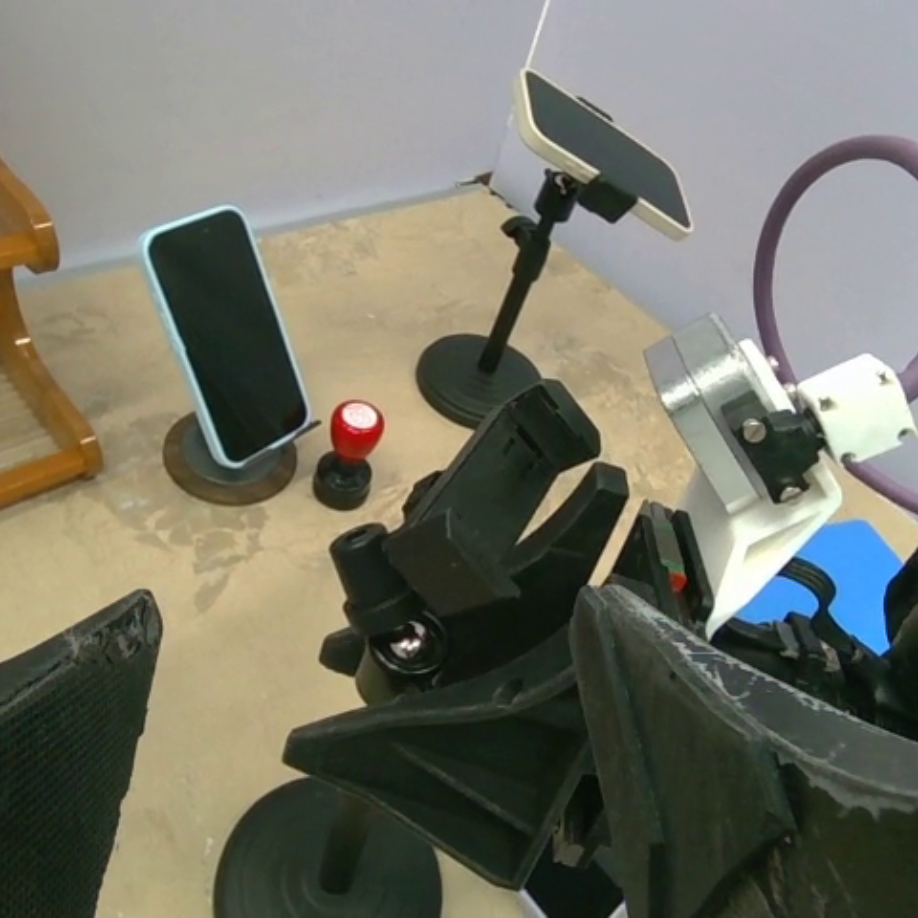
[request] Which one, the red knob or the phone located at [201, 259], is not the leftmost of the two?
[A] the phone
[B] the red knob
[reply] [B] the red knob
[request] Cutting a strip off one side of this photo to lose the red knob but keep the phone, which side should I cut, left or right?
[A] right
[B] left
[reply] [A] right
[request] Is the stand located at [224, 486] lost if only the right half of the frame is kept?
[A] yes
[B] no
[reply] [A] yes
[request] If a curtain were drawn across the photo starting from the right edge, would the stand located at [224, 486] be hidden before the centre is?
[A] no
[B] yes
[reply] [A] no
